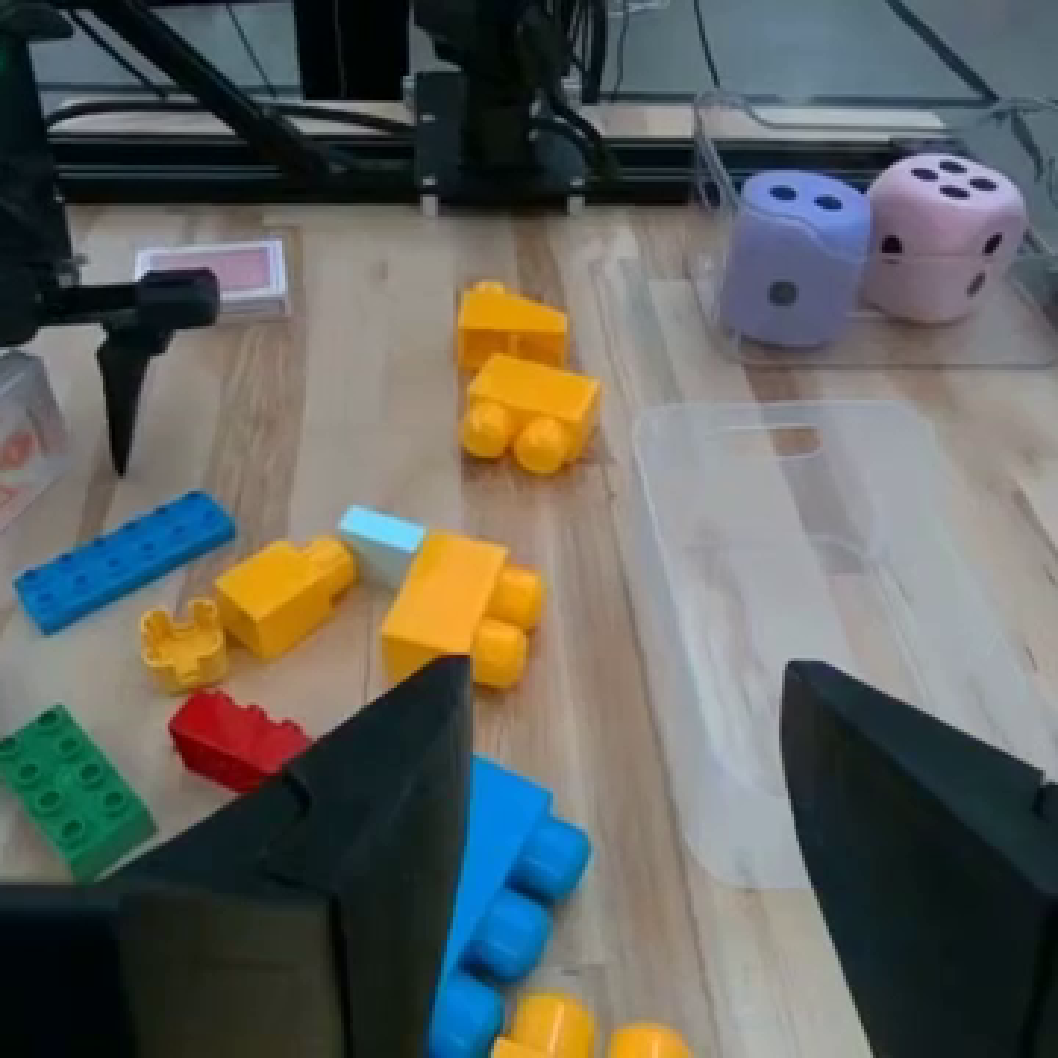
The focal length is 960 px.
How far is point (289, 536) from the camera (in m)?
0.474
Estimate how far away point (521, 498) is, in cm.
50.2
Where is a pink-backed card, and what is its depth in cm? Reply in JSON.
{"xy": [242, 263], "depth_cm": 61.3}
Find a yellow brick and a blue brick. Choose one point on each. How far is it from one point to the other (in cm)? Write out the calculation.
Yellow brick: pixel (283, 586), depth ~ 41.2 cm
Blue brick: pixel (101, 571), depth ~ 43.8 cm
Gap in the image plane ~ 9.1 cm
Depth gap = 43.8 - 41.2 = 2.6 cm
Straight-line distance = sqrt(gap in the image plane**2 + depth gap**2) = sqrt(9.1**2 + 2.6**2) = 9.5 cm
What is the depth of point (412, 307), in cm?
61.8
